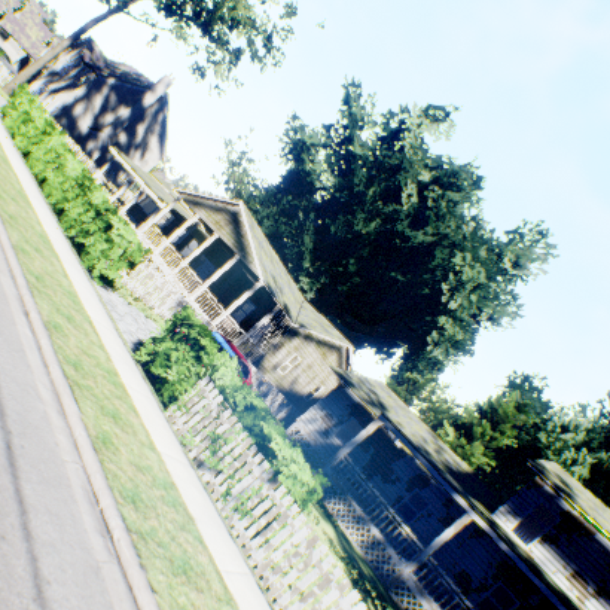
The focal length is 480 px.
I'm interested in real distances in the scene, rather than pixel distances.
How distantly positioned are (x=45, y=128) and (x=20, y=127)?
3.37 m

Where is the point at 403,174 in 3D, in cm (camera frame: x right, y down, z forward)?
(1078, -1452, 5629)

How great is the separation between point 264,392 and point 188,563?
20882mm

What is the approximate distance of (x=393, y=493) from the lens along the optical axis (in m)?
24.2

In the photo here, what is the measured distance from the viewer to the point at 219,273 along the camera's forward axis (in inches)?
1005

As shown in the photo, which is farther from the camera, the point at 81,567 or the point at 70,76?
the point at 70,76

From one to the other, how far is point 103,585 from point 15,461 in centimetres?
151

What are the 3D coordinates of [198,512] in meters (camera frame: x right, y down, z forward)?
(-1.73, 3.34, 7.33)

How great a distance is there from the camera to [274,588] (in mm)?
7303

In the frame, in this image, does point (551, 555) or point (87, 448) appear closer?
point (87, 448)

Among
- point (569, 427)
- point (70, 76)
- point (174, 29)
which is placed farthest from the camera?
point (70, 76)

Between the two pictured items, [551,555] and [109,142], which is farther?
[109,142]

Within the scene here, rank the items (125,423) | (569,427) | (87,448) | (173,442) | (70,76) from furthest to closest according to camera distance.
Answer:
(70,76)
(569,427)
(173,442)
(125,423)
(87,448)

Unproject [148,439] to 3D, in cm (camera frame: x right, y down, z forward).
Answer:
(-268, 230, 772)

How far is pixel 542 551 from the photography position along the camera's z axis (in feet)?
69.6

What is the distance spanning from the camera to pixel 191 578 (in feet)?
18.4

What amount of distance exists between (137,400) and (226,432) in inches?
71.4

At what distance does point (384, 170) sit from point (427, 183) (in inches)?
204

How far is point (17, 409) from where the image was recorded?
5168 millimetres

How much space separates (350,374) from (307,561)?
21778 mm

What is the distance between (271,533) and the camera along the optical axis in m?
7.76

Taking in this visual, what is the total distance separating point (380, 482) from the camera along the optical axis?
2465cm

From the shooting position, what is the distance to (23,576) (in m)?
3.51
